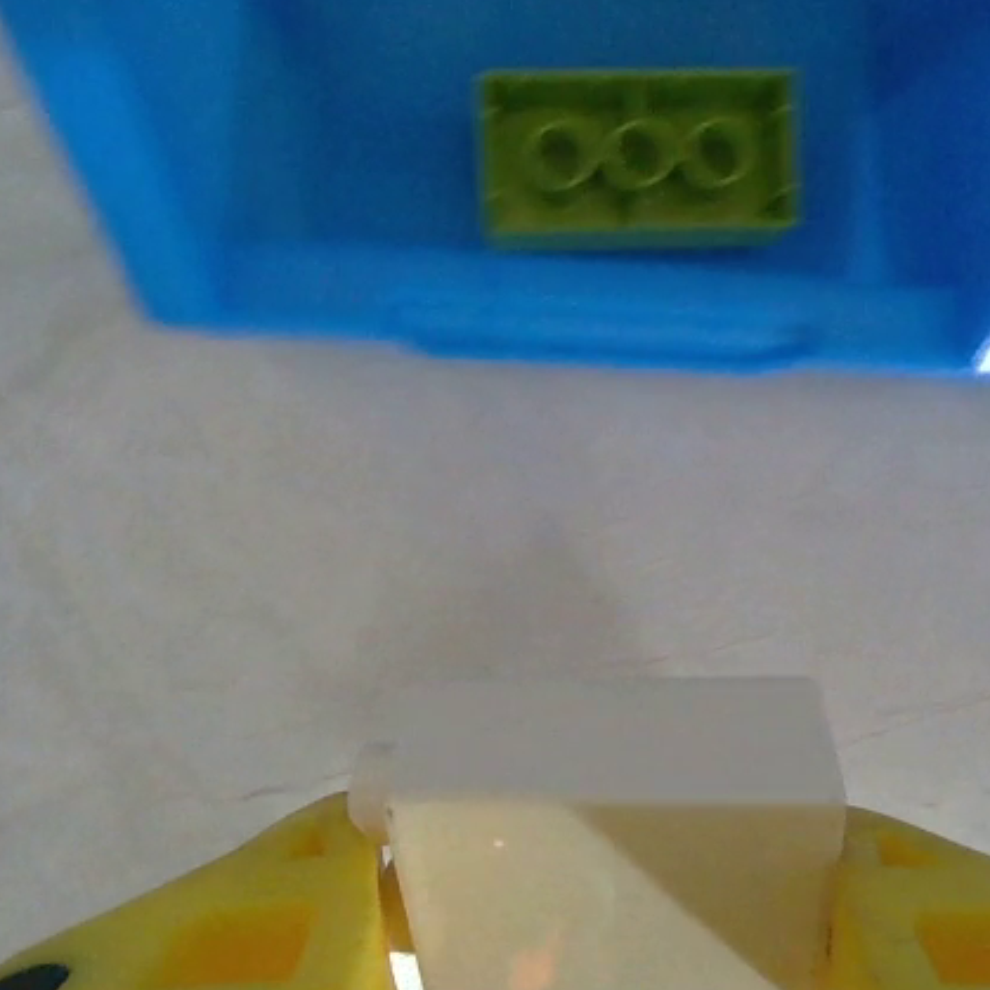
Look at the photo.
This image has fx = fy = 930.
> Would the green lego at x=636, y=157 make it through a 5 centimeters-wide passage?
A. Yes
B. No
A. Yes
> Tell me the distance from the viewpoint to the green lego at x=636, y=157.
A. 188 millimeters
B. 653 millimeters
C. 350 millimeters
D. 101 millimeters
A. 188 millimeters
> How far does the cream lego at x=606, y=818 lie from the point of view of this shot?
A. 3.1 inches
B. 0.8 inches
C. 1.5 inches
A. 3.1 inches
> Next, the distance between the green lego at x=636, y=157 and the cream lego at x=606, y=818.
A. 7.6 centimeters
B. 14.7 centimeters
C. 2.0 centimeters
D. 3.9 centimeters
B. 14.7 centimeters
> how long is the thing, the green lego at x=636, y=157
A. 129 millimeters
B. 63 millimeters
B. 63 millimeters
